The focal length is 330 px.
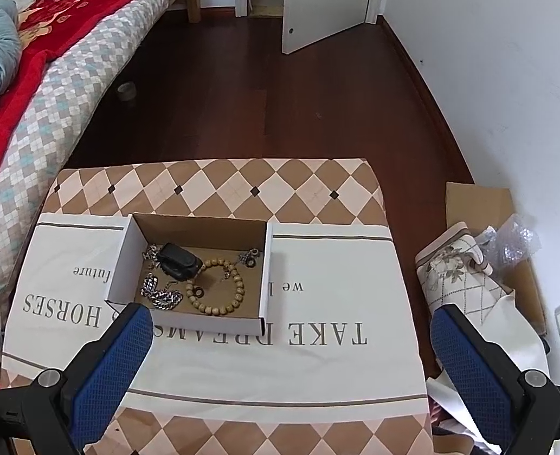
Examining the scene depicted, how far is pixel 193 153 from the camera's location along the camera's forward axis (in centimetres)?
116.7

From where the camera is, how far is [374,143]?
48.37 inches

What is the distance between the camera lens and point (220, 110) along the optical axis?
1.309 m

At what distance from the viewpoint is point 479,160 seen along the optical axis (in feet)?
3.210

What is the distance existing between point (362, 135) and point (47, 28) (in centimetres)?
134.7

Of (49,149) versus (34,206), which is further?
(49,149)

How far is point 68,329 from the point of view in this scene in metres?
0.372

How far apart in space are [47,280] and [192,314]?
0.879 ft

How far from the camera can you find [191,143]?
119.7 centimetres

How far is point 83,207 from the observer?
1.574ft

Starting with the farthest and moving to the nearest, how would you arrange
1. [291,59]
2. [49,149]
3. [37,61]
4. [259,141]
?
1. [291,59]
2. [259,141]
3. [37,61]
4. [49,149]

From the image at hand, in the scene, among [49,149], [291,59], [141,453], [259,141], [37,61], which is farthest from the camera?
[291,59]

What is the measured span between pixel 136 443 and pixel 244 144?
1054 mm

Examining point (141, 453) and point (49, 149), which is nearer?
point (141, 453)

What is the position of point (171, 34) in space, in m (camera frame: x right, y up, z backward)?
(-0.681, 1.179, -1.737)

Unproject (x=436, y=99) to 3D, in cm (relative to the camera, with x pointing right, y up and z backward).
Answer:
(68.0, 55.2, -126.3)

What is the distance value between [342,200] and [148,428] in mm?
413

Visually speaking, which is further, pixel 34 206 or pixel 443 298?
pixel 443 298

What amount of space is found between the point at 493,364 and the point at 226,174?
489mm

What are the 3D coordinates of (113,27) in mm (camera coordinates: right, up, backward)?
(-545, 632, -834)

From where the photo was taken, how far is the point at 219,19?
185.7 cm

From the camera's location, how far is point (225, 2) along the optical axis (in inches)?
70.42

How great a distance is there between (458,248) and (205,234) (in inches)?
23.16
